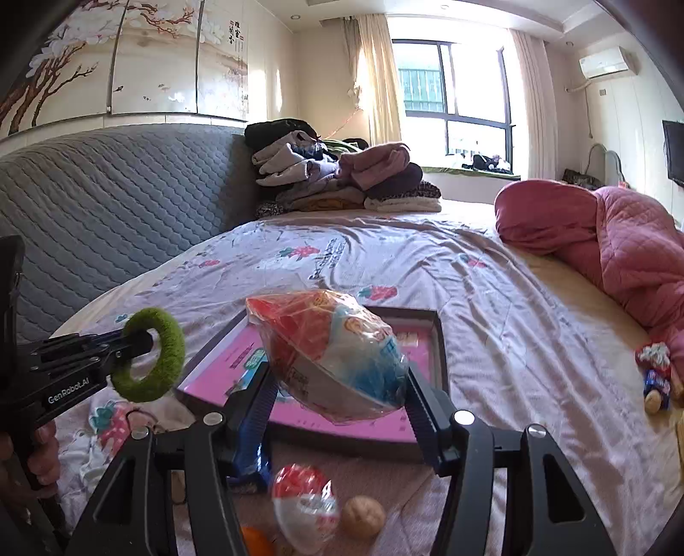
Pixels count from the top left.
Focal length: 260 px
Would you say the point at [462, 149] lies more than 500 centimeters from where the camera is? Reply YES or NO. NO
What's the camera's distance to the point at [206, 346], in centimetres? About 33 centimeters from the camera.
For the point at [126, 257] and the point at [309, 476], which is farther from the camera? The point at [126, 257], I'd say.
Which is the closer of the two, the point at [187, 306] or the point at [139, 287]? The point at [187, 306], it seems.
